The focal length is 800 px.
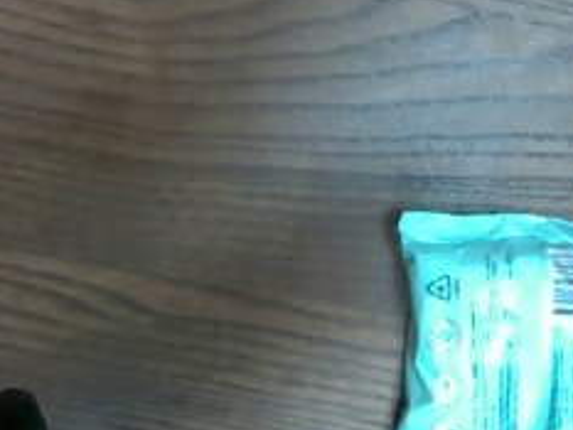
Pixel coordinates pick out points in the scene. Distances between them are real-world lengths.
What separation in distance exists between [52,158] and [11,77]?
3.1 centimetres

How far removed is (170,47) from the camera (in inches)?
11.74

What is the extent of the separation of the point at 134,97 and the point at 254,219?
0.061m

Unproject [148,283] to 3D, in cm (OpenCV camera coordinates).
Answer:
(-4.7, 2.4, 30.8)

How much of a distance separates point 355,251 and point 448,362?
2.13 inches

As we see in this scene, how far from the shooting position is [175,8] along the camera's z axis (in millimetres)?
297

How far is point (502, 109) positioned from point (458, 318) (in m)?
0.082

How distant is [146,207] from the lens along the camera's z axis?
0.305m

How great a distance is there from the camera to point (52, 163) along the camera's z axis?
0.996ft

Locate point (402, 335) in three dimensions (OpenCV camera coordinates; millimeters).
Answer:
(45, 46, 308)

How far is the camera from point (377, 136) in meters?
0.300

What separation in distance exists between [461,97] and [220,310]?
12.0cm

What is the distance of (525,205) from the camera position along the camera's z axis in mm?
301

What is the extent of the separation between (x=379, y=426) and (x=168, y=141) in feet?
0.437

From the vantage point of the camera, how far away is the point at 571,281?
280 millimetres

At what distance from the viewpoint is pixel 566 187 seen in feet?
0.986

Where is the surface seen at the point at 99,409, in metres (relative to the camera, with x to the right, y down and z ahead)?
(-0.065, 0.069, 0.313)

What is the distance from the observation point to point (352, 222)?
0.304 metres
